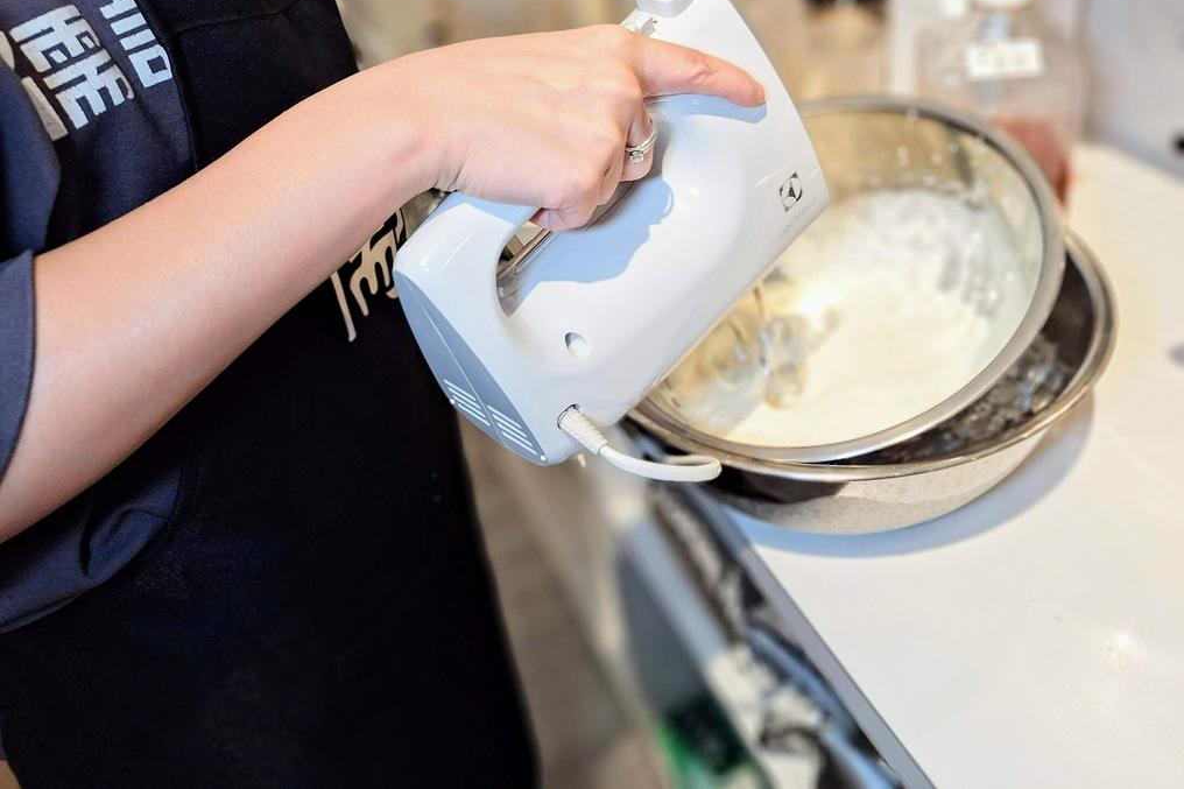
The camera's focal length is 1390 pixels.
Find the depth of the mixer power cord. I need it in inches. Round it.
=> Around 24 inches
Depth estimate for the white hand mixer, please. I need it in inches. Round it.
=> Around 25 inches
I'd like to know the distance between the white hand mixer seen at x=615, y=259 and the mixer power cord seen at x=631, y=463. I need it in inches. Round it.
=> Around 4 inches
